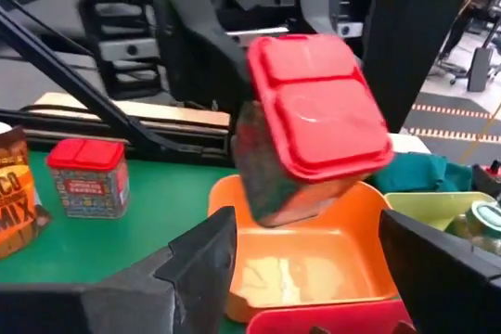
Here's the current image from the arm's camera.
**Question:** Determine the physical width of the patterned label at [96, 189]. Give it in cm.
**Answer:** 6.0 cm.

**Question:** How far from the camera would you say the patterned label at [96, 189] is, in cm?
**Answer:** 32.5 cm.

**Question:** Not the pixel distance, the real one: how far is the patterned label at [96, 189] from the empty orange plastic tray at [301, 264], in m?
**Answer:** 0.245 m.

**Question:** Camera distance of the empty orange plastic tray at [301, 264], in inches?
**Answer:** 14.0 in.

